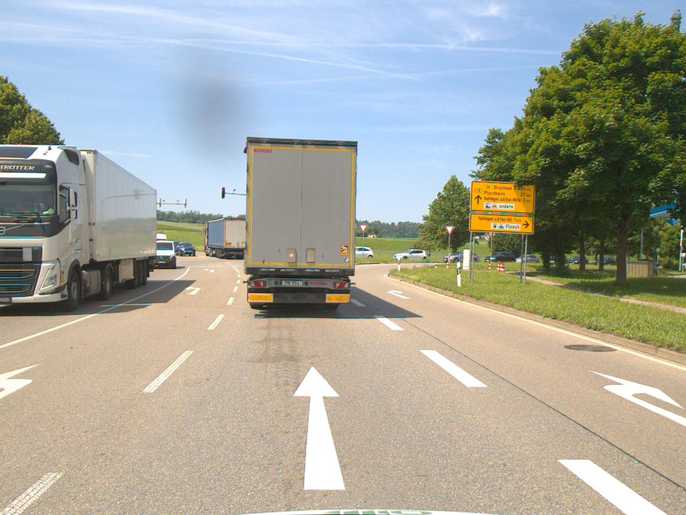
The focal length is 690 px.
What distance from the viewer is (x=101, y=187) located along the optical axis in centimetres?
1924

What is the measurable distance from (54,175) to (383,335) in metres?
8.90

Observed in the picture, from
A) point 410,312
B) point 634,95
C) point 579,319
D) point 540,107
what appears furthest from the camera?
point 540,107

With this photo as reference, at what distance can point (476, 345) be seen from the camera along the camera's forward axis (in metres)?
11.8

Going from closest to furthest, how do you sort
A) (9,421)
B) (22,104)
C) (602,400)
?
(9,421) → (602,400) → (22,104)

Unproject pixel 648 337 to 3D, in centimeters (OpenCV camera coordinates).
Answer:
(512, 129, 1164)

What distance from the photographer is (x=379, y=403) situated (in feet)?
23.3

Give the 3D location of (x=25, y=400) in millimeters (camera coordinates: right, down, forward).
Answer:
(-3225, 1383, 7014)

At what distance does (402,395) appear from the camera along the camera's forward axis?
7.53m

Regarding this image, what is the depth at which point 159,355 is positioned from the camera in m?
10.1

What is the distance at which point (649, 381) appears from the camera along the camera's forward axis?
868cm

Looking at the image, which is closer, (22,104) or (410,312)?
(410,312)

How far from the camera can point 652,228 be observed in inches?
2897

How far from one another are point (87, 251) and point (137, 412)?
499 inches

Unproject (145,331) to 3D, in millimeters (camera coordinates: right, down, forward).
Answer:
(-3680, 1317, 12937)

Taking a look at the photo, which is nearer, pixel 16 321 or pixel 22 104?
pixel 16 321

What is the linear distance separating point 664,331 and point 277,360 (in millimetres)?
6590

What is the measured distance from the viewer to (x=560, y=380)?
8.59 metres

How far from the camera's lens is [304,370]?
914 cm

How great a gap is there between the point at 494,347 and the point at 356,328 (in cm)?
339

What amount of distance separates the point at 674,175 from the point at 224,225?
166 ft

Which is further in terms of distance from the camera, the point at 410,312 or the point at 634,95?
the point at 634,95

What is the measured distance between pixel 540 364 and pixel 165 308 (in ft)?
36.0
